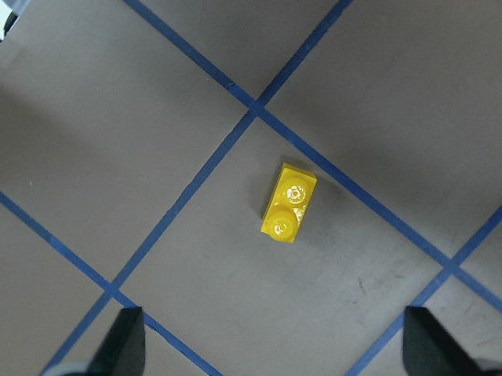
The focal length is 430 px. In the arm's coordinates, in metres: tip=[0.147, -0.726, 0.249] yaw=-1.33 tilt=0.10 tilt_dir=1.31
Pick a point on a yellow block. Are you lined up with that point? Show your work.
Yellow block: at (296, 183)
Going straight down, the gripper lands at: (281, 214)
Gap right in the image: about 0.013 m
Gap up in the image: about 0.026 m
Image right, in the arm's axes = (cos(yaw), sin(yaw)) = (cos(-1.33), sin(-1.33)) = (0.238, -0.971)
Image up, in the arm's axes = (-sin(yaw), cos(yaw)) = (0.971, 0.238)
Move = gap right * image right + gap up * image up = 0.013 * (0.238, -0.971) + 0.026 * (0.971, 0.238) = (0.028, -0.006) m
Target = tip + move = (0.147, -0.726) + (0.028, -0.006) = (0.175, -0.732) m
Length of the move = sqrt(0.028^2 + (-0.006)^2) = 0.029 m
Lined up (within 0.02 m)? 0.029 >= 0.02, so no
